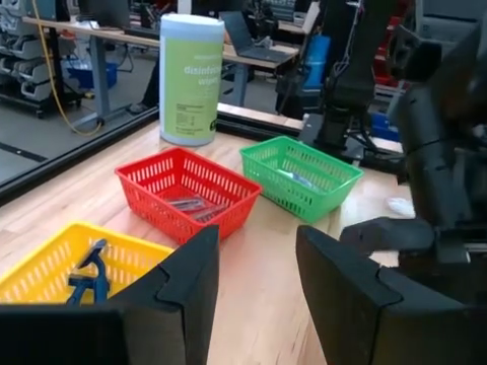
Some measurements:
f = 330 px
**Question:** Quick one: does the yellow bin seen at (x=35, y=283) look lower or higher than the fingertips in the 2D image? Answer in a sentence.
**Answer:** The yellow bin seen at (x=35, y=283) is lower in the 2D image.

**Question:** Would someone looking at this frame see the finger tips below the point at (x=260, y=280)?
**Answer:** No.

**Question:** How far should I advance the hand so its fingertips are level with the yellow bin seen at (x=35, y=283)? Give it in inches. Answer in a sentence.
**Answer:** Looking down the gripper's axis, the fingertips are behind the yellow bin seen at (x=35, y=283) by 5.1 inches.

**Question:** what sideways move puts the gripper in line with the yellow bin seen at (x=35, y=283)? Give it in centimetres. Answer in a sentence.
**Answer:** Centering the tool tip on the yellow bin seen at (x=35, y=283) calls for a sideways translation of 17.3 centimetres left.

